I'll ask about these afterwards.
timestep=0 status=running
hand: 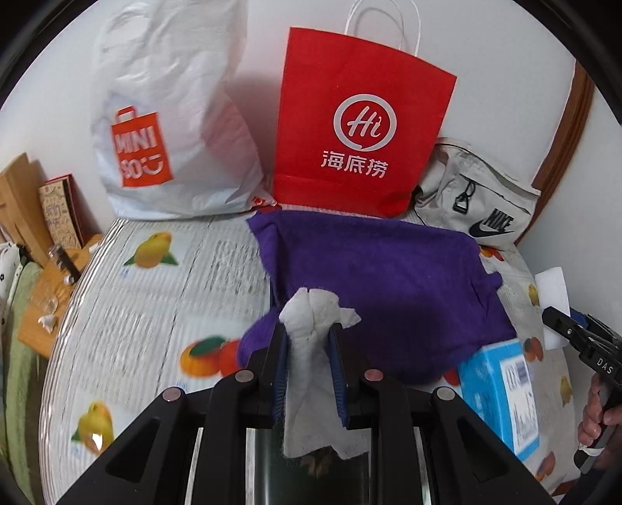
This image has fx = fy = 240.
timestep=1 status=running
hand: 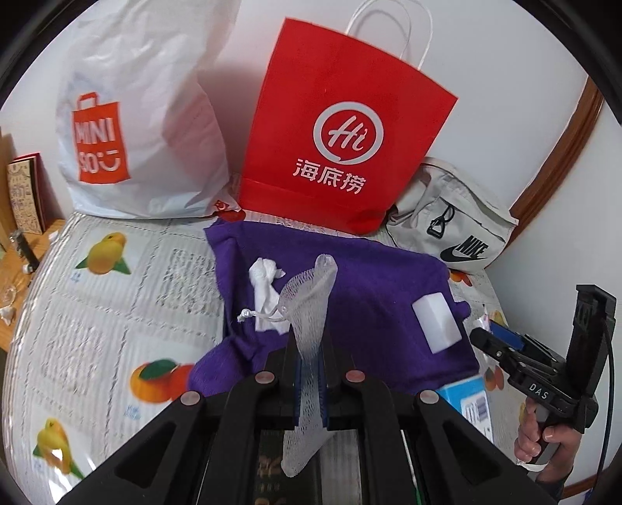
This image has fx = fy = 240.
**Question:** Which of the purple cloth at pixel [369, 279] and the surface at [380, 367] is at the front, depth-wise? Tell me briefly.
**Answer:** Looks like the surface at [380, 367].

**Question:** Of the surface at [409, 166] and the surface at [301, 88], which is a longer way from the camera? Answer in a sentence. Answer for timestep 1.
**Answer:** The surface at [409, 166] is the farther one.

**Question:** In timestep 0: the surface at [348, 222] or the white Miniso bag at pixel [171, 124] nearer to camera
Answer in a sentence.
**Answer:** It's the white Miniso bag at pixel [171, 124].

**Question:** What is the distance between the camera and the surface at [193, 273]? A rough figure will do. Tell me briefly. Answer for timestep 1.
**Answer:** About 248 mm from the camera.

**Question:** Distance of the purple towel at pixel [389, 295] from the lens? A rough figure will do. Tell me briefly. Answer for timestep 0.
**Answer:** Close to 285 mm.

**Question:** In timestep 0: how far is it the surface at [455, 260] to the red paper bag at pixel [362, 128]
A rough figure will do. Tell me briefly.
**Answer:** Roughly 254 mm.

